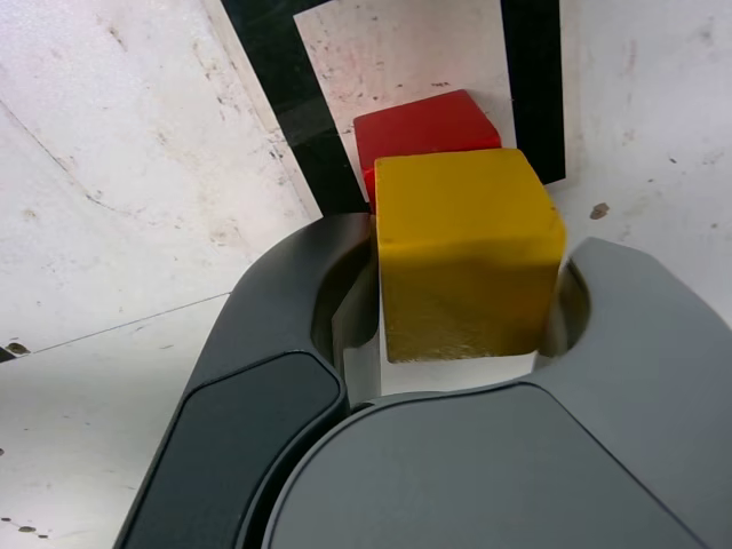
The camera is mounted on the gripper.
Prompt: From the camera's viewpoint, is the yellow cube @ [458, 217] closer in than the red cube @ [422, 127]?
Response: Yes

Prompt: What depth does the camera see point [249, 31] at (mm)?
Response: Roughly 136 mm

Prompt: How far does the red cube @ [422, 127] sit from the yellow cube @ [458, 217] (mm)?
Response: Roughly 56 mm

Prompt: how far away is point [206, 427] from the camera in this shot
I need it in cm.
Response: Roughly 6.6 cm

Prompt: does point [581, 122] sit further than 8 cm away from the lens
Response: Yes

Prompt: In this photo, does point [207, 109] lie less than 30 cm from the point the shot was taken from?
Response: Yes

